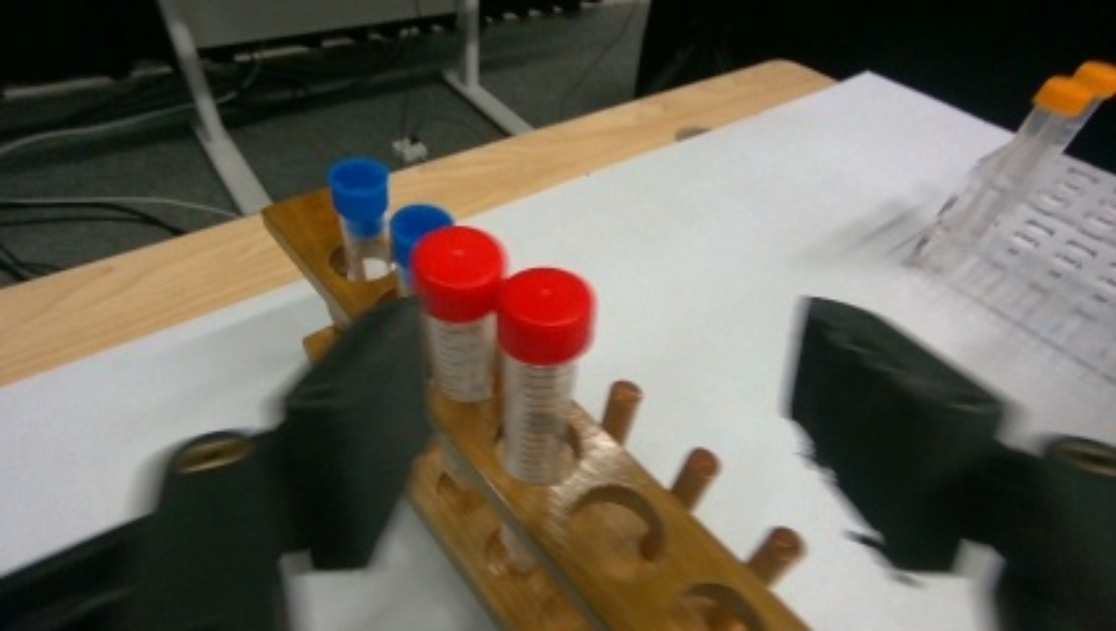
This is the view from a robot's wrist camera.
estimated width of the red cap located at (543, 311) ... 20 millimetres
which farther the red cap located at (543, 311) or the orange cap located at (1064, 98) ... the orange cap
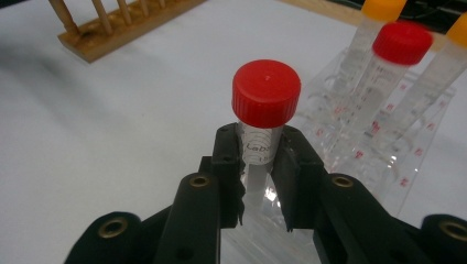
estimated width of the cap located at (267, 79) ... 17 millimetres
